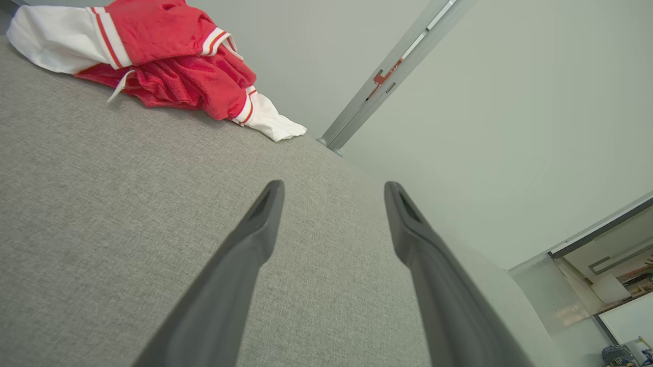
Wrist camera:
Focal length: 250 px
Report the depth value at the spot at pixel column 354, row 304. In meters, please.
0.246 m.
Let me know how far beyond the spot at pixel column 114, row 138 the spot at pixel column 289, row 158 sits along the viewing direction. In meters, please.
0.136 m.
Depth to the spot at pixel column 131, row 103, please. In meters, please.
0.246 m.
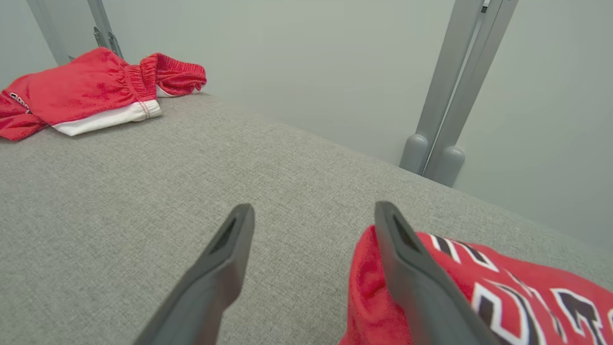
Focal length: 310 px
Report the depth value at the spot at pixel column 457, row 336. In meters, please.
0.061 m.
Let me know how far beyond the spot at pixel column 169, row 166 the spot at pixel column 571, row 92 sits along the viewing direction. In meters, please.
0.140 m.
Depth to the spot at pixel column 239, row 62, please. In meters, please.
0.734 m.
